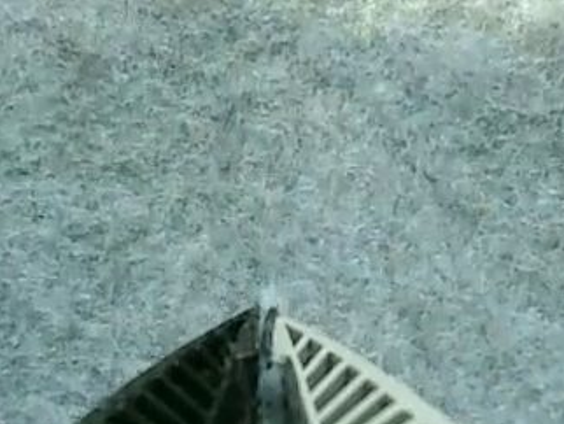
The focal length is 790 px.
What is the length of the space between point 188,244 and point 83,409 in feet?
0.12

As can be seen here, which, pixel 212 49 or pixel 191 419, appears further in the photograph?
pixel 212 49

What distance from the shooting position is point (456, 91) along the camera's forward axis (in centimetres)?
16.4

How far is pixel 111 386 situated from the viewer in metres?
0.15

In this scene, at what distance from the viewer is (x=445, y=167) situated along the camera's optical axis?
16.1cm

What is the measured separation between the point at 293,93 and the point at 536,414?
81mm

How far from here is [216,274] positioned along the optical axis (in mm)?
158

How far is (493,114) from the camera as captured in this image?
16.3 cm

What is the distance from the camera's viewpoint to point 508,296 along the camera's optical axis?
0.519 feet

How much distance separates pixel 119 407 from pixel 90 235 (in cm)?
6.2

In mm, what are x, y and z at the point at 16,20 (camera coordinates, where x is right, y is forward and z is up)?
(-55, 166, 39)

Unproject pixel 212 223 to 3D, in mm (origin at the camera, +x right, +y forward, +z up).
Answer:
(-14, 159, -2)

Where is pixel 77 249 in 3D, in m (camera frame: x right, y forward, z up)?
(-0.041, 0.158, -0.008)

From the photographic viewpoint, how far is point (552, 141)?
16.3 cm

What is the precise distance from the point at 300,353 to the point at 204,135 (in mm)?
62

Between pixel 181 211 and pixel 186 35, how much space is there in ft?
0.12

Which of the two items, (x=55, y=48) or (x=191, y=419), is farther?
(x=55, y=48)

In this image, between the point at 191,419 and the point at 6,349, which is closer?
the point at 191,419

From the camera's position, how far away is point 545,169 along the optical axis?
0.531 ft

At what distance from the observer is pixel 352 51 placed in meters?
0.17
